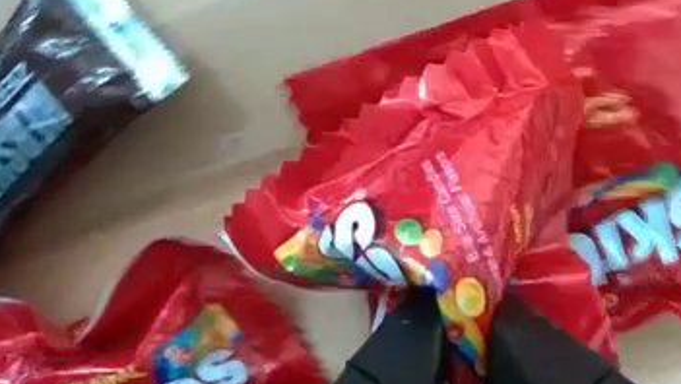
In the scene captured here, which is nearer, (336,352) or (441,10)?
(441,10)

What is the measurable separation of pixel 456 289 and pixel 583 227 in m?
0.036

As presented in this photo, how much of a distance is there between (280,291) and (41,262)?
0.177 ft

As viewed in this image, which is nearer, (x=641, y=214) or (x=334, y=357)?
(x=641, y=214)

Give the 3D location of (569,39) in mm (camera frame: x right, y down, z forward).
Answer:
(40, -27, 107)

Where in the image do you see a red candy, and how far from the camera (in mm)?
(429, 210), 96 mm

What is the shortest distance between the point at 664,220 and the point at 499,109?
39 millimetres

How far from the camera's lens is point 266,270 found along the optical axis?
0.364ft

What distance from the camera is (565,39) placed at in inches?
4.21

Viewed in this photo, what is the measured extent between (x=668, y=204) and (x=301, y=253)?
0.221 ft

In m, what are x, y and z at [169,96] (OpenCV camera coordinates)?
(-0.033, -0.019, 0.128)

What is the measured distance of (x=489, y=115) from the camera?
102 mm

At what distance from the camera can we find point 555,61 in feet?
0.350

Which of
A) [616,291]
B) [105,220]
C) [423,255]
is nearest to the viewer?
[423,255]

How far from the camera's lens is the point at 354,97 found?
0.120 metres

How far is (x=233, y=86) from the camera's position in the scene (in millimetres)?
125

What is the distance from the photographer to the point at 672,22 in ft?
0.341

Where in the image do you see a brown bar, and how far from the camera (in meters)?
(10, 123), 0.120 meters

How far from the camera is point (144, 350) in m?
0.128
